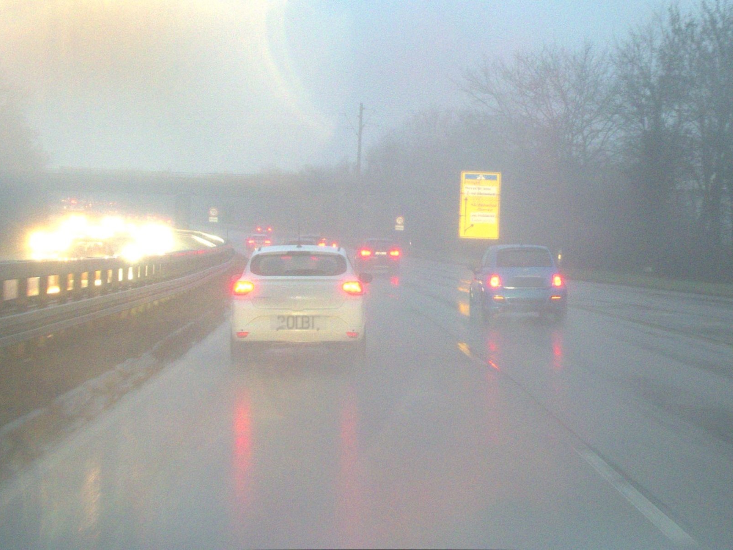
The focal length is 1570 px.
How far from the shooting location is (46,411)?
13309mm

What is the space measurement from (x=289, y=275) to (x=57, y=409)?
18.5ft

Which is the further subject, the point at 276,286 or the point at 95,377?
the point at 276,286

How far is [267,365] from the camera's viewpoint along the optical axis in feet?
60.9

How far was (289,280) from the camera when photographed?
18692mm

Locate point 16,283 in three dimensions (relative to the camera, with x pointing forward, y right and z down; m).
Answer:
(17.20, -3.84, 0.10)

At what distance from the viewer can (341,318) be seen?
18621 millimetres

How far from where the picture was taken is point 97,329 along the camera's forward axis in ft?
77.7

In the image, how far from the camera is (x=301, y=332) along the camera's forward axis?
18605 millimetres

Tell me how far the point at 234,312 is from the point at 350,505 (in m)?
2.65

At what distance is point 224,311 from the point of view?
18.6 metres

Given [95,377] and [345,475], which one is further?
[345,475]

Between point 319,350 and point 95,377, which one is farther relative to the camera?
point 319,350

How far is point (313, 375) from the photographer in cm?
1858

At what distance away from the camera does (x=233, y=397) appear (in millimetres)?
18617

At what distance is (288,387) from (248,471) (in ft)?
3.56

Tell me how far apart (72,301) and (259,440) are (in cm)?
421

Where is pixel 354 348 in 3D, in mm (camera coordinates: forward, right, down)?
(18627, -137, 866)

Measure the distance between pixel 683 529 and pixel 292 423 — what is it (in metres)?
10.3

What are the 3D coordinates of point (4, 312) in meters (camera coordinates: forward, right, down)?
(17.04, -3.92, 0.41)

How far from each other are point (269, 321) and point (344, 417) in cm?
144
